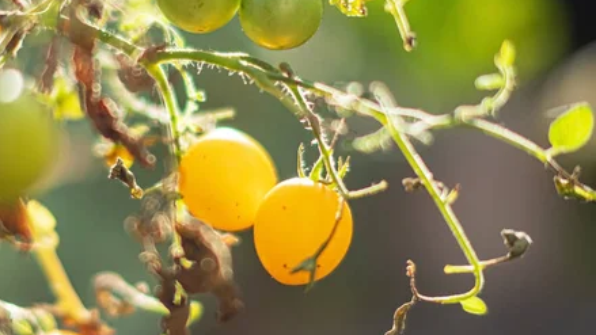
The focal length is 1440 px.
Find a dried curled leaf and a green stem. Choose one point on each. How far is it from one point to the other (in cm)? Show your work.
Dried curled leaf: at (106, 109), depth ≈ 35.1 cm
Green stem: at (436, 198), depth ≈ 34.5 cm
Gap across the image ≈ 8.2 cm
Depth gap = 35.1 - 34.5 = 0.6 cm
Distance = sqrt(gap across the image^2 + depth gap^2) = sqrt(8.2^2 + 0.6^2) = 8.2 cm
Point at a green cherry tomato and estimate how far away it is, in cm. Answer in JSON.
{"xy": [0, 143], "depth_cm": 30.3}
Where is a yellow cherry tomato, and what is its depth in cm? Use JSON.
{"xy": [302, 229], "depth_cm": 35.6}
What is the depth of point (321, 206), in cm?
35.9
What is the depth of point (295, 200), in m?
0.358
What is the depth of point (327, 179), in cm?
36.8
